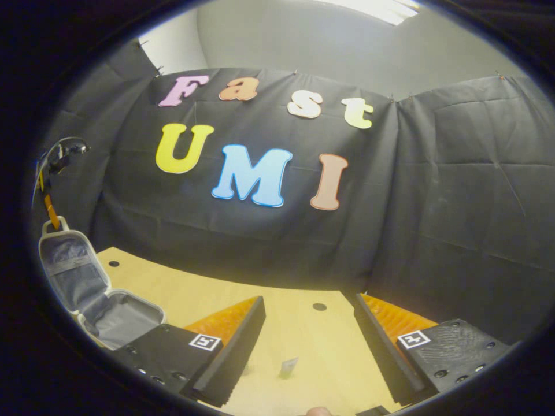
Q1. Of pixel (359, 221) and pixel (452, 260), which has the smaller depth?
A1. Pixel (452, 260)

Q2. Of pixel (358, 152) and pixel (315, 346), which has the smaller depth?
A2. Pixel (315, 346)

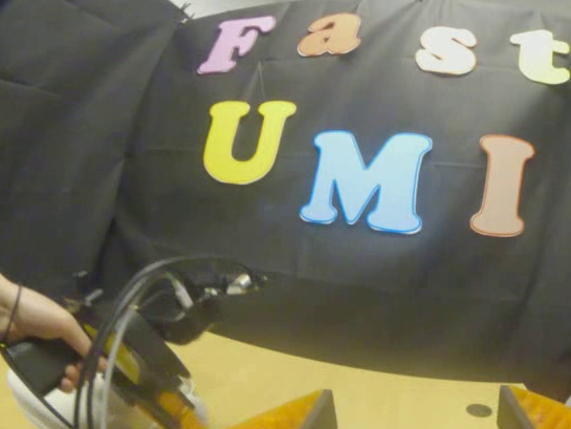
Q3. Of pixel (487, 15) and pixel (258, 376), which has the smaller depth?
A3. Pixel (258, 376)

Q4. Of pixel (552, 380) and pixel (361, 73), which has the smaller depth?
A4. Pixel (552, 380)

